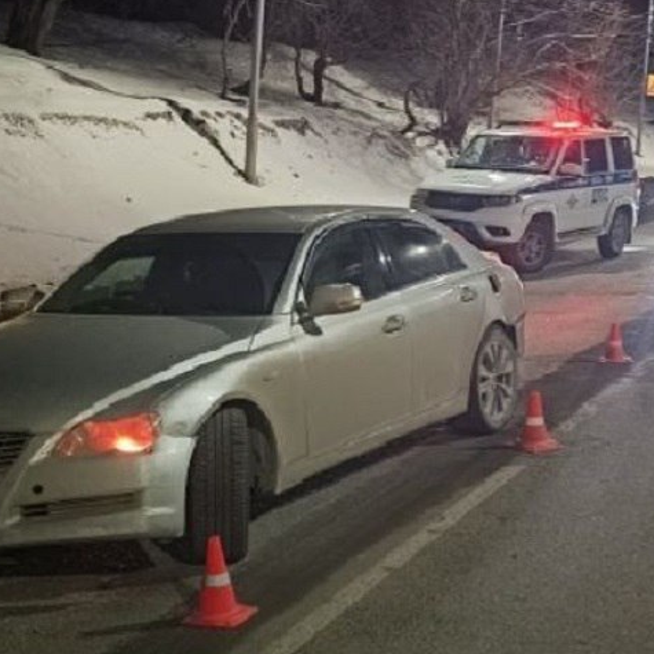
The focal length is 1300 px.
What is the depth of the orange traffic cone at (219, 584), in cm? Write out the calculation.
Endpoints: (216, 535), (216, 629)
Actual span ≈ 33.2 cm
Apparent span = 629 − 535 = 94 px
Depth = focal length × actual span / apparent span = 1300 × 33.2 / 94 = 459.1 cm
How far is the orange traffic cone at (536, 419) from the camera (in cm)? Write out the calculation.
Endpoints: (529, 391), (551, 452)
Actual span ≈ 36.1 cm
Apparent span = √((551 − 529)² + (452 − 391)²) = 65 px
Depth = focal length × actual span / apparent span = 1300 × 36.1 / 65 = 722.0 cm
